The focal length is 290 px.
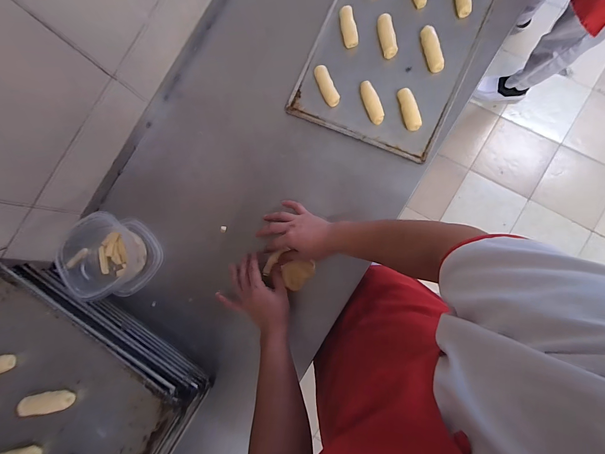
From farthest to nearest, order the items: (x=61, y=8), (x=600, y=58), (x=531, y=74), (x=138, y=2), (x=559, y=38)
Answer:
(x=600, y=58)
(x=531, y=74)
(x=559, y=38)
(x=138, y=2)
(x=61, y=8)

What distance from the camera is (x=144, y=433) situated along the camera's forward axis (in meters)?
0.482

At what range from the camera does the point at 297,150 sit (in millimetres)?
656

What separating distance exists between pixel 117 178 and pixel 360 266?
24.98 inches

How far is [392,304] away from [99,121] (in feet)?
2.371

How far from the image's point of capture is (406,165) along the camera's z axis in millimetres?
614

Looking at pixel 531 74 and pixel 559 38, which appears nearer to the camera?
pixel 559 38

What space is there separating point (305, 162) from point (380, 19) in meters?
0.347

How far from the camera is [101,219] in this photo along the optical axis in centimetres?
65.0

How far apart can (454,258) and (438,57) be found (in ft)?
1.655

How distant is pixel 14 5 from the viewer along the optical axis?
1.387 ft

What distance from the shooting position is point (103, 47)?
0.552 m

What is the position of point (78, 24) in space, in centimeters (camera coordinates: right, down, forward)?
(-37.9, -34.3, 50.2)

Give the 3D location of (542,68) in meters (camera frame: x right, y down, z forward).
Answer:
(0.917, -0.604, 1.088)

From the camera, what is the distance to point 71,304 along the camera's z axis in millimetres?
591

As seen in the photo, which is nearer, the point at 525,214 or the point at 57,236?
the point at 57,236

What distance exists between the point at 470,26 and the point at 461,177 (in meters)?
0.937

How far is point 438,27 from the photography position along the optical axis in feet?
2.041

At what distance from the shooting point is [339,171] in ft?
2.101

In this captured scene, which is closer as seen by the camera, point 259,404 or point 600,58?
point 259,404

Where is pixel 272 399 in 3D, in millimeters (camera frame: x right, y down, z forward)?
(-48, 282, 468)

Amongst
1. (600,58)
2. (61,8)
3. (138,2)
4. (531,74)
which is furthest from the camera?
(600,58)

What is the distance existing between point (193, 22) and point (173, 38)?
64 millimetres
